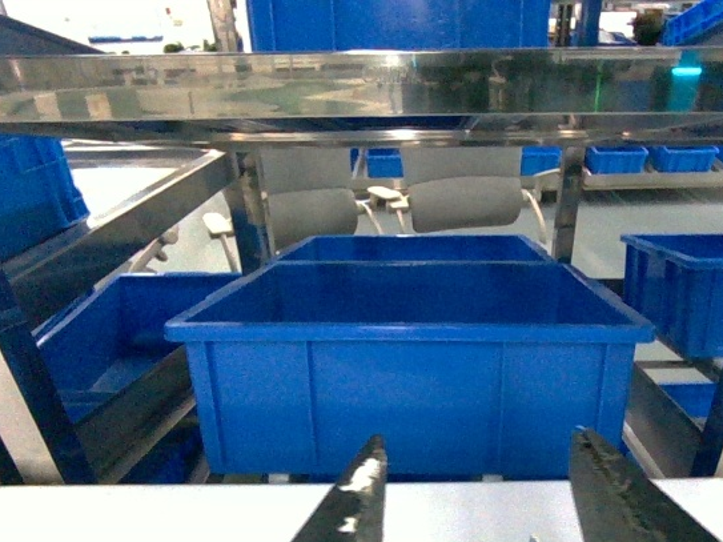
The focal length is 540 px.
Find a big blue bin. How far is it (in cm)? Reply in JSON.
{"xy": [472, 362], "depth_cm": 51.8}
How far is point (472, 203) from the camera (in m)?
1.755
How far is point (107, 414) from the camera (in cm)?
61.4
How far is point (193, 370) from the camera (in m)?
0.526
